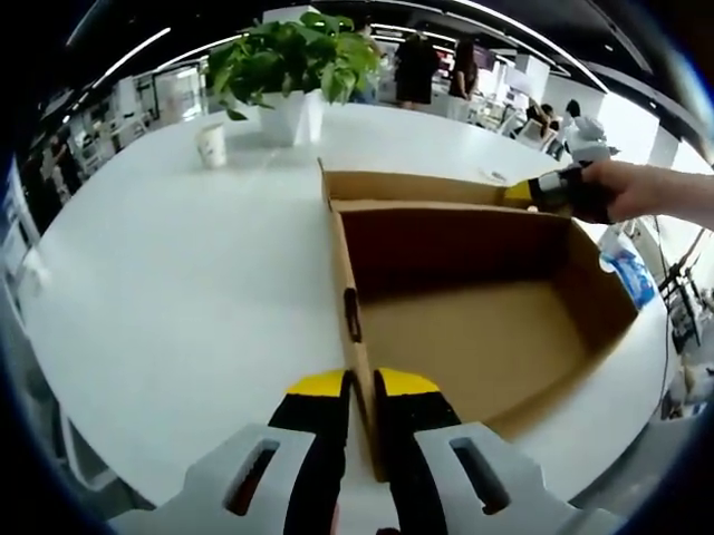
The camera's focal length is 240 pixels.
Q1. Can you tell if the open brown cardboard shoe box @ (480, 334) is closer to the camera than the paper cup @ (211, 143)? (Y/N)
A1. Y

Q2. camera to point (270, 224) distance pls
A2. roughly 0.275 m

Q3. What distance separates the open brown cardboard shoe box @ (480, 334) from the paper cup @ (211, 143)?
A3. roughly 0.520 m

